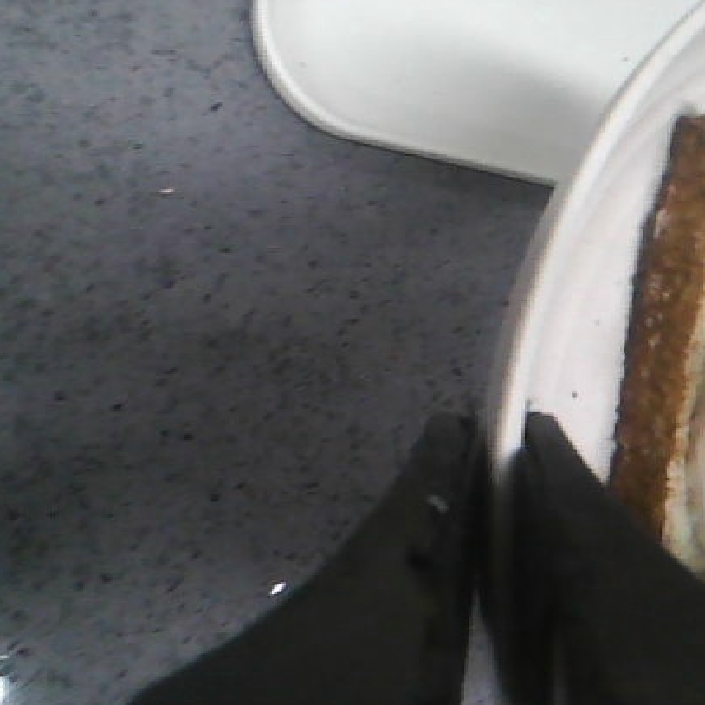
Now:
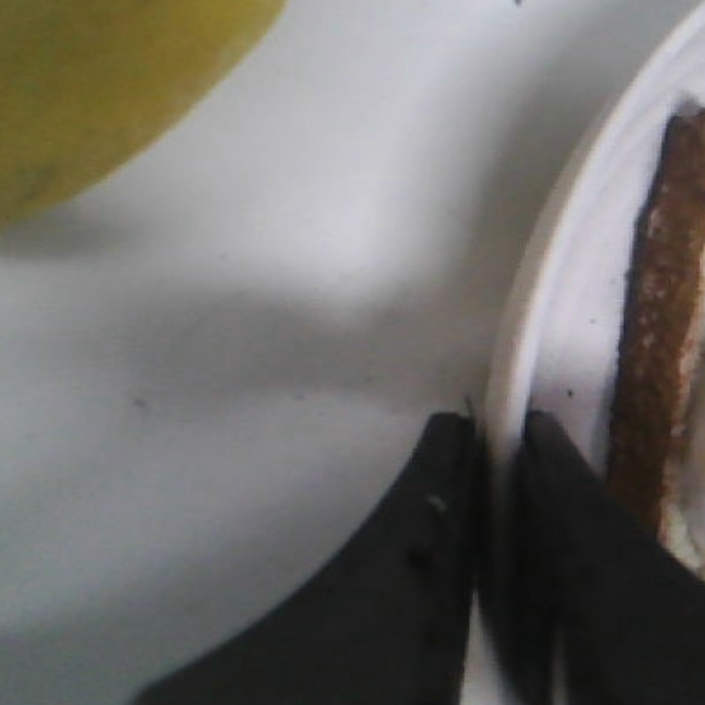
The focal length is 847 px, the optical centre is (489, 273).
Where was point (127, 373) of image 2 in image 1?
out of view
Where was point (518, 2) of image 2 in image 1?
out of view
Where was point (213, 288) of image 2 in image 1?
out of view
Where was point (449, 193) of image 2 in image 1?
out of view
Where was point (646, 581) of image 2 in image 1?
on the gripper
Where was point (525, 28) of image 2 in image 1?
out of view
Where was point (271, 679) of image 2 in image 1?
on the gripper
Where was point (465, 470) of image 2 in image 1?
on the gripper
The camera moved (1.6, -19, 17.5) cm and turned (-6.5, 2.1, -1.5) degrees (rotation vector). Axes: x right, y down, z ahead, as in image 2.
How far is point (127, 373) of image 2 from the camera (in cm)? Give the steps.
Match in image 1: out of view, so can't triangulate
Depth ≈ 11.1 cm
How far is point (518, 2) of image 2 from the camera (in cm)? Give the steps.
Match in image 1: out of view, so can't triangulate
Depth ≈ 15.9 cm
